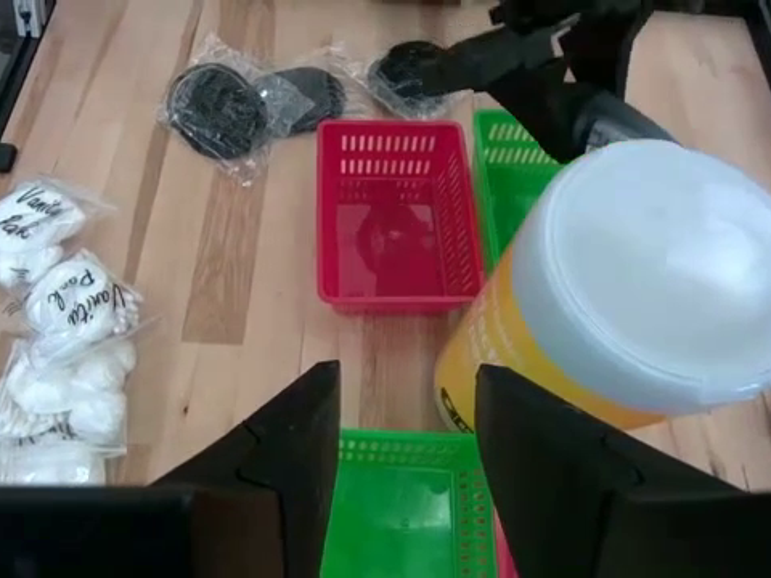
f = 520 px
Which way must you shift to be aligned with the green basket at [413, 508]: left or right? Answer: right
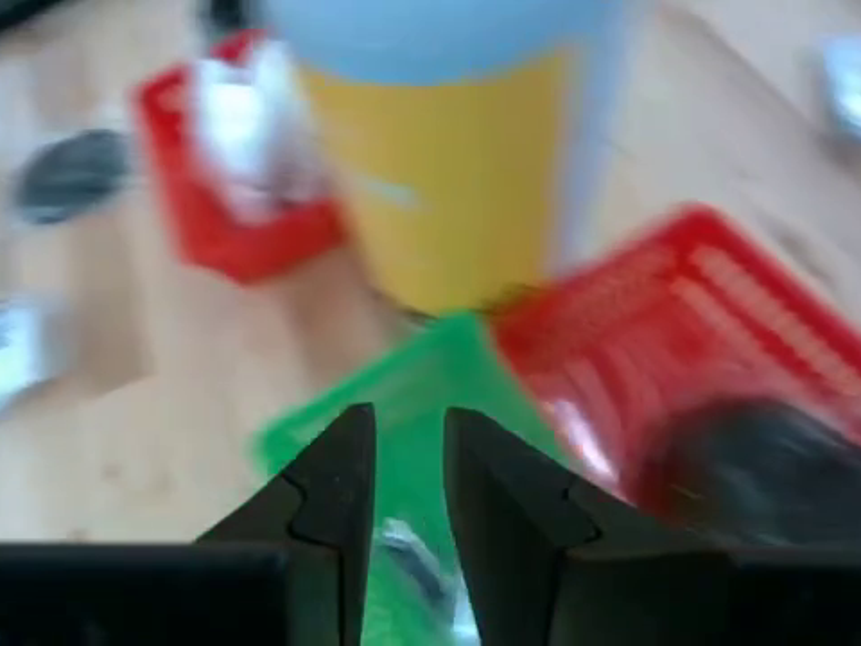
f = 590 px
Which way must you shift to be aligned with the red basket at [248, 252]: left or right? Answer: left
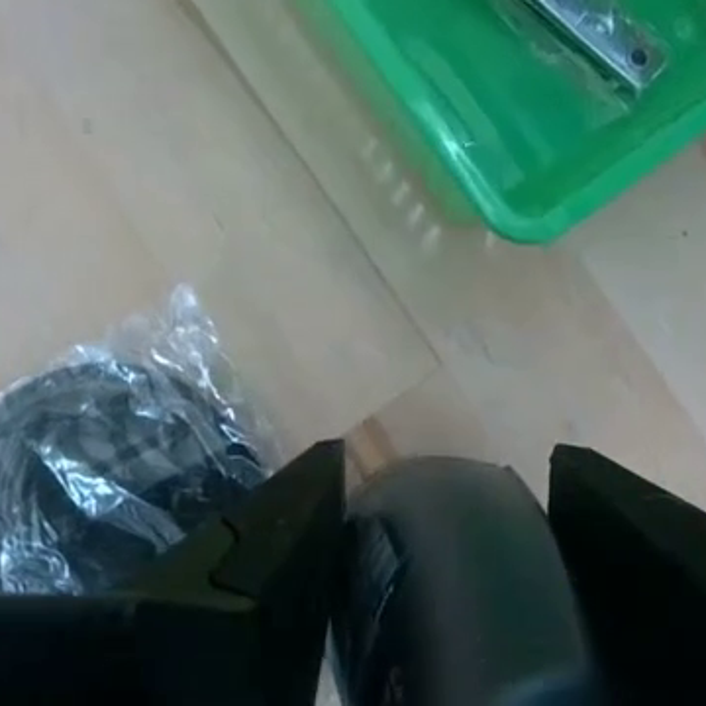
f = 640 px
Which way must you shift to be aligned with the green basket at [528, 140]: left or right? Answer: right
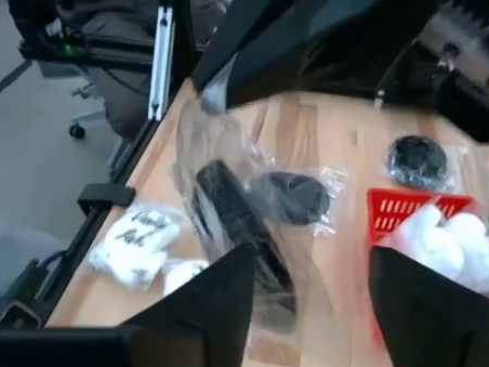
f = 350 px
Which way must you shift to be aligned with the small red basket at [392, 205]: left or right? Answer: right
